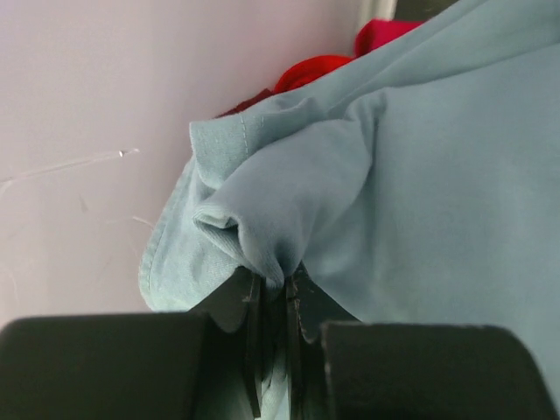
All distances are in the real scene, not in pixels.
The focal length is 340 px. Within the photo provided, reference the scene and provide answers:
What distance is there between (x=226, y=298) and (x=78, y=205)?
0.119m

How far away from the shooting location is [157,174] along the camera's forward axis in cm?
19.4

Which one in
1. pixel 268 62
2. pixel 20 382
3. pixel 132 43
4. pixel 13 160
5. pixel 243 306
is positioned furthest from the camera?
pixel 268 62

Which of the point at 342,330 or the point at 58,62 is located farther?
the point at 58,62

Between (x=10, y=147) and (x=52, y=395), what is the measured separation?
0.490ft

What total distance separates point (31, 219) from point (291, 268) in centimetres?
12.5

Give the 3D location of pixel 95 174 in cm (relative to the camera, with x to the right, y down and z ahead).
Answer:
(-9.2, -1.9, 16.8)

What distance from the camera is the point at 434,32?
7.35 inches

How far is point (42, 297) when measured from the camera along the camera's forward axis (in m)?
0.165

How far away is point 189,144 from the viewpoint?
0.661ft

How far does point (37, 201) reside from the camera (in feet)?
0.499

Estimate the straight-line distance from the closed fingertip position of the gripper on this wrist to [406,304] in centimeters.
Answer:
6.8

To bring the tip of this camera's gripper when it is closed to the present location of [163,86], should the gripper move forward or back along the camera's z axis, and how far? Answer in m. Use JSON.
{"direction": "forward", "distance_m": 0.031}

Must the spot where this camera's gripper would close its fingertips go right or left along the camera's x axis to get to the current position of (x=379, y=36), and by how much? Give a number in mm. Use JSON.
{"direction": "right", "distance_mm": 71}

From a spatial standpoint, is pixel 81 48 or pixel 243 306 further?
pixel 81 48

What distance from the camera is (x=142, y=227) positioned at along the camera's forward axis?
0.196m

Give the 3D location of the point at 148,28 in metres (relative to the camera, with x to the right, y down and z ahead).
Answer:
(-0.065, -0.090, 0.165)

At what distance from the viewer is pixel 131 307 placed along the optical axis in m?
0.202

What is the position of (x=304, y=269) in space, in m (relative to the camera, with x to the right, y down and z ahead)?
(0.008, 0.019, 0.114)

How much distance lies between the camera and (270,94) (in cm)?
23.7

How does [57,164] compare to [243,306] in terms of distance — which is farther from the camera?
[57,164]

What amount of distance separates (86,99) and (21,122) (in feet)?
0.091

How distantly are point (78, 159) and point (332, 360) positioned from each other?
161mm

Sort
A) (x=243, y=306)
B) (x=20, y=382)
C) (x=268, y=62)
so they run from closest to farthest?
(x=20, y=382) → (x=243, y=306) → (x=268, y=62)

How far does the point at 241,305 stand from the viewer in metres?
0.084

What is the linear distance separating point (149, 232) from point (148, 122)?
6.3 centimetres

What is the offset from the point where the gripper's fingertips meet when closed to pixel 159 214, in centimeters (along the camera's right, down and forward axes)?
(-7.0, -1.8, 5.3)
